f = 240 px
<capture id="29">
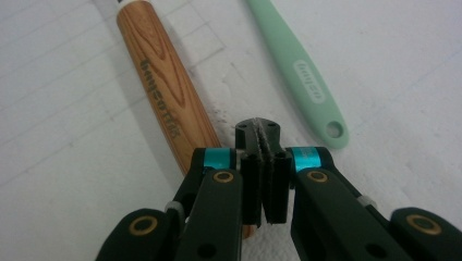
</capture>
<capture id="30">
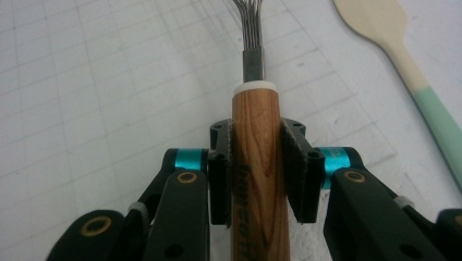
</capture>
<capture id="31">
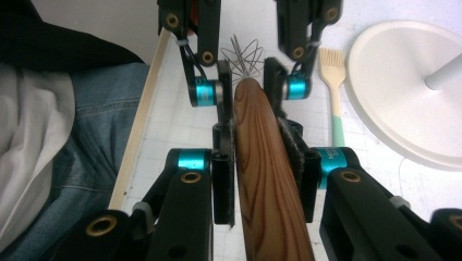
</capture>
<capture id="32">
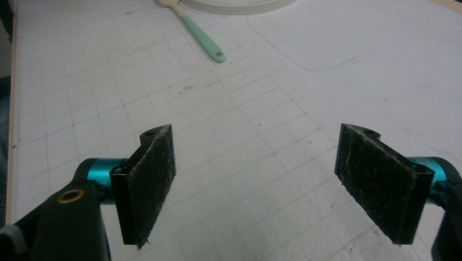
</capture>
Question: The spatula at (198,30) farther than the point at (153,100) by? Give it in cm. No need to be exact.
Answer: 6 cm.

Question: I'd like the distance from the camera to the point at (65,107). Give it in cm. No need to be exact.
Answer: 23 cm.

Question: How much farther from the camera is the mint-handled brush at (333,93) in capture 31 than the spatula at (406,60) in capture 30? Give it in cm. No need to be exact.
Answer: 13 cm.

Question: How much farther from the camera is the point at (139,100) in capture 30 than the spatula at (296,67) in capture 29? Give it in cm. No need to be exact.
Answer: 3 cm.

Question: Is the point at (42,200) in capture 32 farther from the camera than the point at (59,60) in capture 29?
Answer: Yes.

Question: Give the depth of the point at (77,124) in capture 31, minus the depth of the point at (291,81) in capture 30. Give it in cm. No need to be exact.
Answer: 17 cm.

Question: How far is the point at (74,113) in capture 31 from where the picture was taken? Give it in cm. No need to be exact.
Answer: 30 cm.

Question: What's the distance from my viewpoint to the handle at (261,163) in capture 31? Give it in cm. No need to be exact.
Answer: 8 cm.

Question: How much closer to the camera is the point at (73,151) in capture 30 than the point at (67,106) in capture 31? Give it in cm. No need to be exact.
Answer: 17 cm.

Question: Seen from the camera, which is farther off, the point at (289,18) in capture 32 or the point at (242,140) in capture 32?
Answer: The point at (289,18) in capture 32.

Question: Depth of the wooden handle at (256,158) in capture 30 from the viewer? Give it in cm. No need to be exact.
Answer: 9 cm.

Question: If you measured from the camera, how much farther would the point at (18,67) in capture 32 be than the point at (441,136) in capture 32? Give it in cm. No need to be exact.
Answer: 9 cm.

